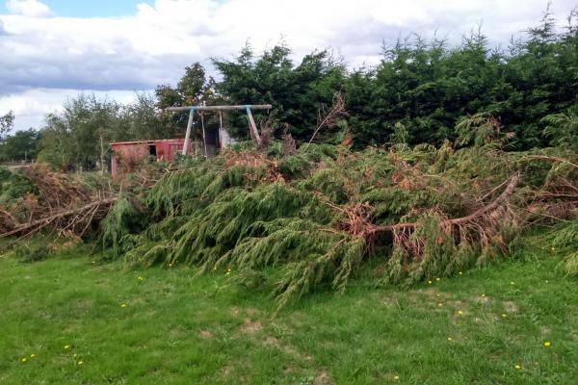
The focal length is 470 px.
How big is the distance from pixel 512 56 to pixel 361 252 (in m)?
6.51

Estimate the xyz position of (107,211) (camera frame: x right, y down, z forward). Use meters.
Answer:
(-2.74, 0.28, 7.03)

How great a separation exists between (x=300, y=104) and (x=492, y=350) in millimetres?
8058

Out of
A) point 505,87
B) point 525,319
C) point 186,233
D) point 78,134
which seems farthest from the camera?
point 78,134

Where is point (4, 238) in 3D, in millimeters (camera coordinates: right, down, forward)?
(-4628, 744, 7574)

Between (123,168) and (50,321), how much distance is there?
367 centimetres

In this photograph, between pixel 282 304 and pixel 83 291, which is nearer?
pixel 282 304

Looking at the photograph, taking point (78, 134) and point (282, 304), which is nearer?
point (282, 304)

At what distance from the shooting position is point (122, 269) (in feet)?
18.8

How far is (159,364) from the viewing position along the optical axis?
3.36 metres

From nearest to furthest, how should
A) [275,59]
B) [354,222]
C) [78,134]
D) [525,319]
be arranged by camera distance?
[525,319]
[354,222]
[275,59]
[78,134]

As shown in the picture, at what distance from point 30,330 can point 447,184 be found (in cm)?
442

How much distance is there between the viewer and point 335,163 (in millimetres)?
6250

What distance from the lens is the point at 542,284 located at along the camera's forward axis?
419 cm

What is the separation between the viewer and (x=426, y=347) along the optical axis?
3350 millimetres

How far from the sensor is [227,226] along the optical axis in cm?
552

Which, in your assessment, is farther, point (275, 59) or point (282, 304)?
point (275, 59)

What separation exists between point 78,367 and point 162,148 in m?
9.08

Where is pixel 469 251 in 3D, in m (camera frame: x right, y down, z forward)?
(1.83, 0.60, 4.72)

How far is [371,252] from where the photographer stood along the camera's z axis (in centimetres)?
511

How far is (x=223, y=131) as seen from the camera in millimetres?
11391

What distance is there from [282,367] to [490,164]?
405 cm

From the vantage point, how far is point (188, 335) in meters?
3.82
